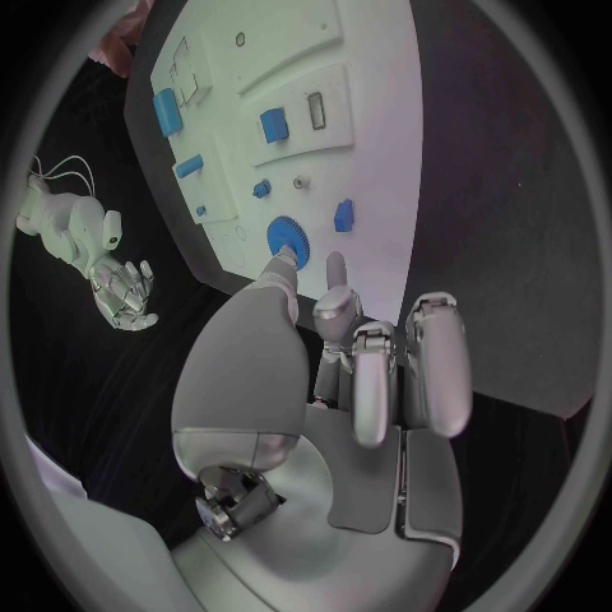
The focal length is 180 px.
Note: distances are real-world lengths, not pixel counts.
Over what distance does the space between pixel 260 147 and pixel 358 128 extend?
98 mm

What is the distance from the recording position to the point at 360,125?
10.3 cm

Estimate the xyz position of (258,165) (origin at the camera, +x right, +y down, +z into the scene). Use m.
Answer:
(-0.054, -0.123, 0.161)

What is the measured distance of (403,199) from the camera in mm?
123

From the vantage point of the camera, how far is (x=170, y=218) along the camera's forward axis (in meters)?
0.379

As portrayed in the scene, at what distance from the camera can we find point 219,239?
0.990ft

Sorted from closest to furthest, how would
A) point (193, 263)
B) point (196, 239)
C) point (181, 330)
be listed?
point (196, 239) < point (193, 263) < point (181, 330)

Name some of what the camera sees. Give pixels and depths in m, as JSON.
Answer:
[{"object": "gear", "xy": [282, 237], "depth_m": 0.200}]

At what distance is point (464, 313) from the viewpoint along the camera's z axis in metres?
0.150

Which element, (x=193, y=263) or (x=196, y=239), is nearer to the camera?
(x=196, y=239)

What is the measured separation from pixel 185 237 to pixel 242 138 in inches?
14.22

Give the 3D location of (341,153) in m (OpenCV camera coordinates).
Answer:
(0.028, -0.104, 0.125)

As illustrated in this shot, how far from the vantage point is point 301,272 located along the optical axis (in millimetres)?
245

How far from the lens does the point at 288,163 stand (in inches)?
6.01

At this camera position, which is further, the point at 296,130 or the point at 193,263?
the point at 193,263

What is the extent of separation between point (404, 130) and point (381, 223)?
70 millimetres

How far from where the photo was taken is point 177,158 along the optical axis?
0.212 metres

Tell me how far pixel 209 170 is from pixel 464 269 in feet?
1.045
